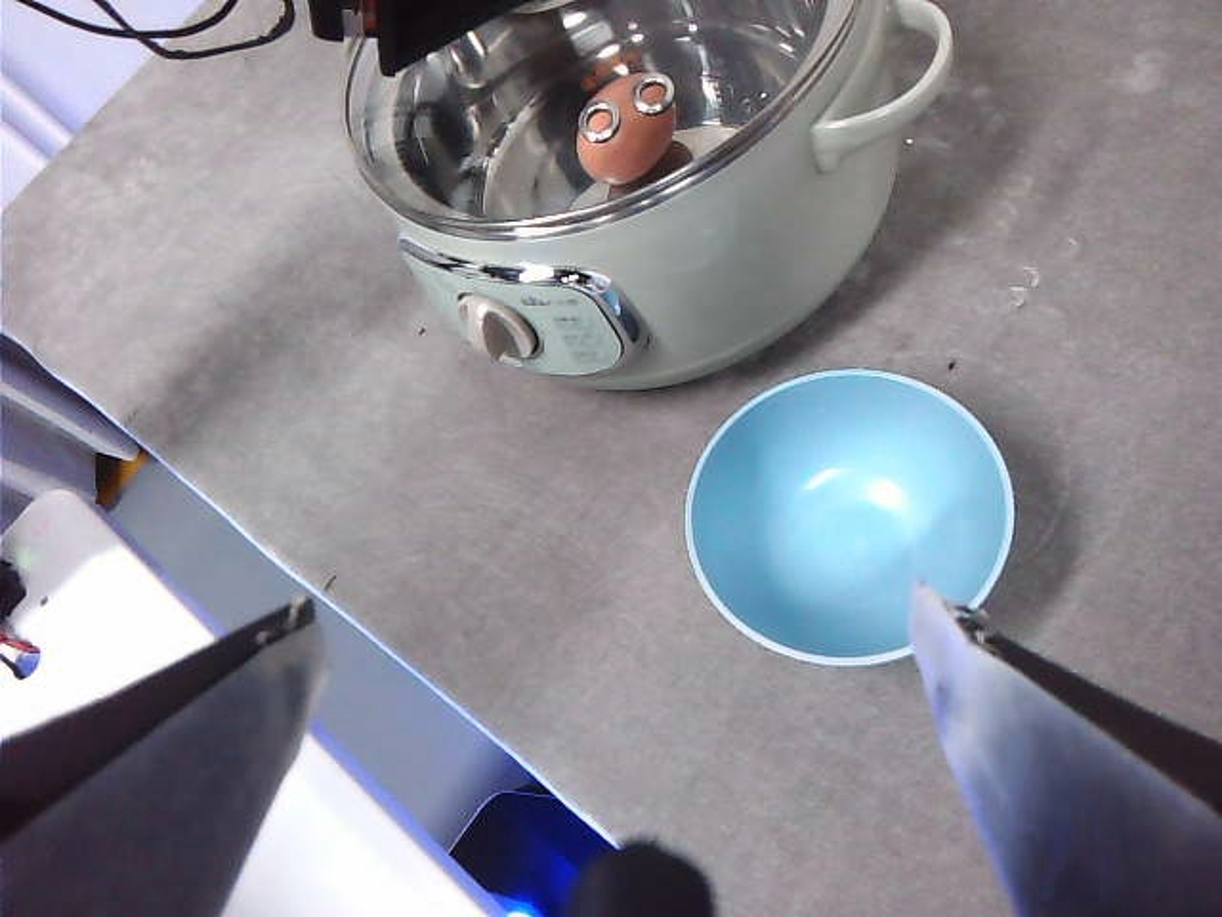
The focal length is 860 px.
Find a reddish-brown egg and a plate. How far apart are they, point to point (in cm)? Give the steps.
Reddish-brown egg: pixel (625, 140), depth ≈ 41.7 cm
Plate: pixel (850, 505), depth ≈ 37.2 cm
Offset across the image ≈ 19.9 cm
Depth offset = 41.7 − 37.2 = 4.5 cm
Total distance = √(offset across the image² + depth offset²) = √(19.9² + 4.5²) = 20.4 cm
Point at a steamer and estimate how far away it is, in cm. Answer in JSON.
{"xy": [650, 251], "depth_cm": 33.4}
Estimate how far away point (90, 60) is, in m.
1.265
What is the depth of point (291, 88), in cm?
67.9
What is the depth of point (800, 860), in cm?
32.8
